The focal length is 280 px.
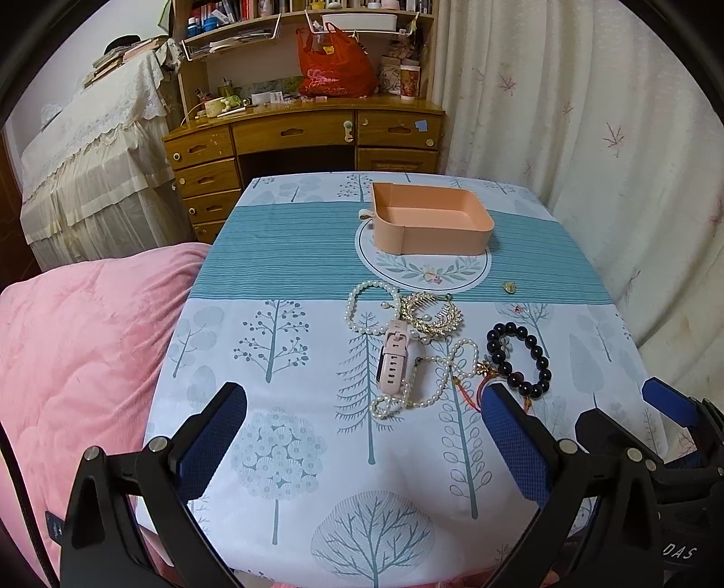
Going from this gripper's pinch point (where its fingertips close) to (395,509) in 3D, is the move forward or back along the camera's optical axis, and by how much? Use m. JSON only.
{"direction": "forward", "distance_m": 0.055}

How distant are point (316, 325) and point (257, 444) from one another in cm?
14.1

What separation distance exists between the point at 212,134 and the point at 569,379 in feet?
4.26

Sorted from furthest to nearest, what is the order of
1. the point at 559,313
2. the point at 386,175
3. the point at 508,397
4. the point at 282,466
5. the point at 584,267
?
the point at 386,175 → the point at 584,267 → the point at 559,313 → the point at 282,466 → the point at 508,397

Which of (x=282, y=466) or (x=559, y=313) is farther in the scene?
(x=559, y=313)

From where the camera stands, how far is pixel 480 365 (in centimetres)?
27.0

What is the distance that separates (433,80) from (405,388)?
128.1cm

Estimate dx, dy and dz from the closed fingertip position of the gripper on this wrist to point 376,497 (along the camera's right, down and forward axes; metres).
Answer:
(0.013, 0.124, 0.063)

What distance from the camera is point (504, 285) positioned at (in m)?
0.34

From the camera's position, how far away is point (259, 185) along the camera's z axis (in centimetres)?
52.5

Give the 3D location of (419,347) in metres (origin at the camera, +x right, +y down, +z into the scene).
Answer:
(0.062, 0.043, 0.286)

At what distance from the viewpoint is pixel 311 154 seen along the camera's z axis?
100.8cm

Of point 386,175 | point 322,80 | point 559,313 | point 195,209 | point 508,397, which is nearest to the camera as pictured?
point 508,397

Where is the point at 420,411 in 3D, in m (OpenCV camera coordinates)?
(0.056, 0.097, 0.242)

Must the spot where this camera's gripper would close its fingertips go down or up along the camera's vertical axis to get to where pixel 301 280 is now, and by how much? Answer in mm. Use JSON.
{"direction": "up", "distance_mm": 69}

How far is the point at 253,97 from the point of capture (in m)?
0.96

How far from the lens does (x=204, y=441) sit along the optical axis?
72 millimetres

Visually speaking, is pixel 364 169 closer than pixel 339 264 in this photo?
No

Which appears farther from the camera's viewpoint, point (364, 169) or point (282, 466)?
point (364, 169)

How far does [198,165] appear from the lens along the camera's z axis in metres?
0.94

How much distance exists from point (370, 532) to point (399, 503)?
0.04m

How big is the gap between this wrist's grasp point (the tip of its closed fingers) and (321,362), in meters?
0.15

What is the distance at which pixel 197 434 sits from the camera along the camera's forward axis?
0.232 feet

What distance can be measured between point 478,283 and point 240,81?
5.265 ft

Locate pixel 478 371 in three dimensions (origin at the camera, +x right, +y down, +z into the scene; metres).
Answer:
(0.122, 0.067, 0.266)

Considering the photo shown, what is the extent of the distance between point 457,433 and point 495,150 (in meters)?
0.79

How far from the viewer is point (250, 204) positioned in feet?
1.56
